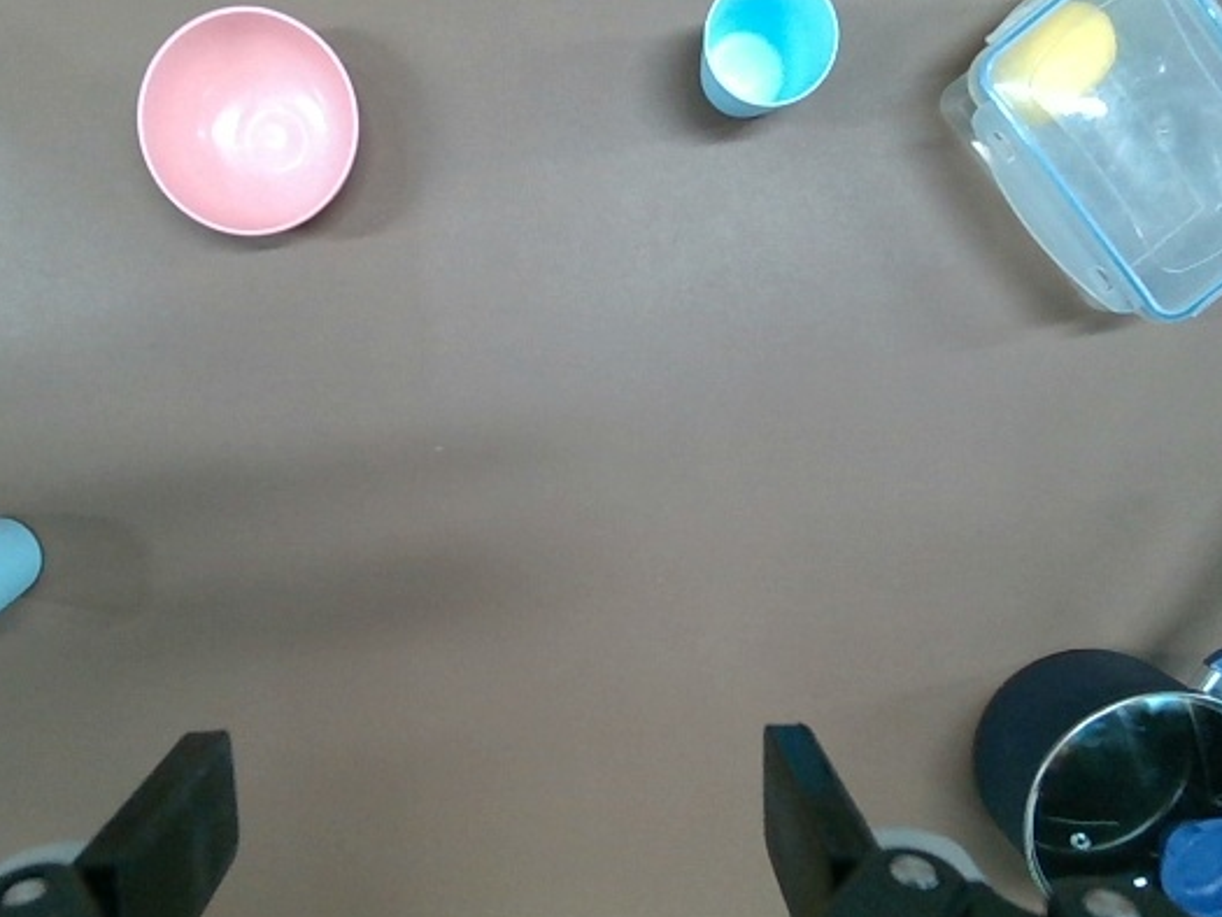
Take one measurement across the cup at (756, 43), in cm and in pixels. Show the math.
Actual size ~ 8.2 cm
Endpoints: (704, 43), (836, 43)
Apparent size = 836 - 704 = 132 px
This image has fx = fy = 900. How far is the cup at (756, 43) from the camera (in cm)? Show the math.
Depth = focal length * actual size / apparent size = 900 * 8.2 / 132 = 55.9 cm
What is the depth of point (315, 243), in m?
0.601
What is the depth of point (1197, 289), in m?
0.540
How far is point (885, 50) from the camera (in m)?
0.585
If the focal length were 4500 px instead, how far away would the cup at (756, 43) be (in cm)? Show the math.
Depth = focal length * actual size / apparent size = 4500 * 8.2 / 132 = 279.5 cm
